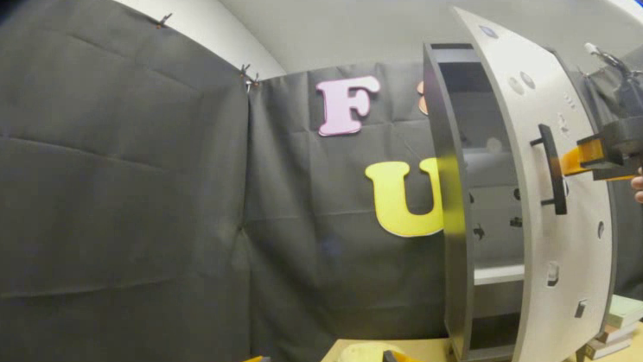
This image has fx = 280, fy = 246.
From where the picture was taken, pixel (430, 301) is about 0.847 meters away.
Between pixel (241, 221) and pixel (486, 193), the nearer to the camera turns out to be pixel (486, 193).
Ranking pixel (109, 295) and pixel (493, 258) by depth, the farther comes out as pixel (493, 258).
